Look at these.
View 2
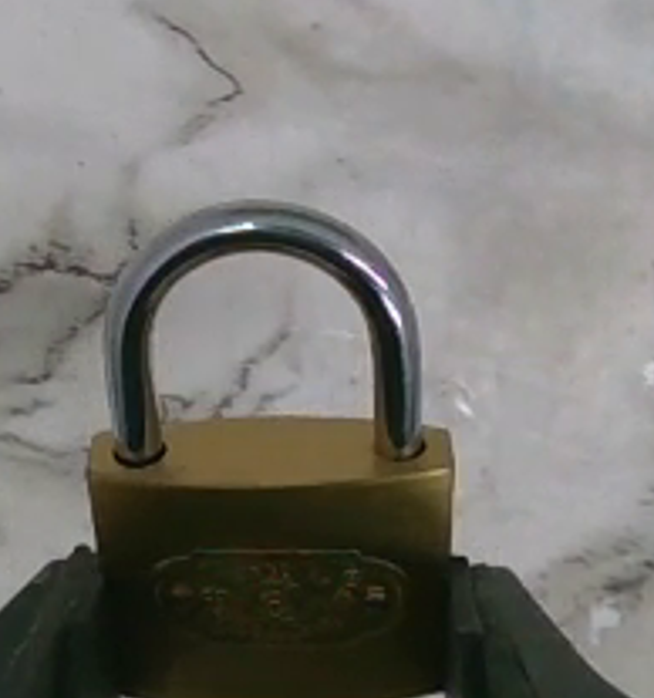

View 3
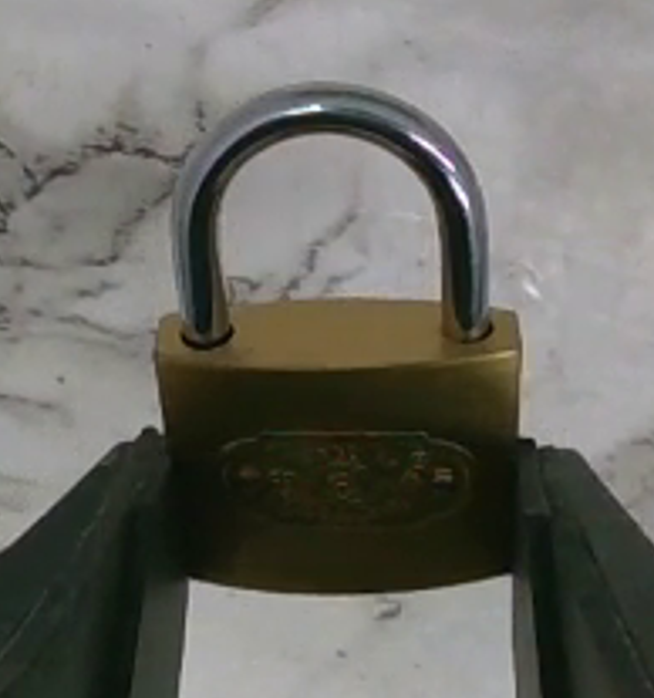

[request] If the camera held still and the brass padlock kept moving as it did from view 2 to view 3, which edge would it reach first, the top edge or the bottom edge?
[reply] The top edge
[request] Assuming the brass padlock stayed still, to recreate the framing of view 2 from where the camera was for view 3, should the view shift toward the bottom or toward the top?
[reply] Toward the top
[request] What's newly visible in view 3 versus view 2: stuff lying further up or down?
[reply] Down
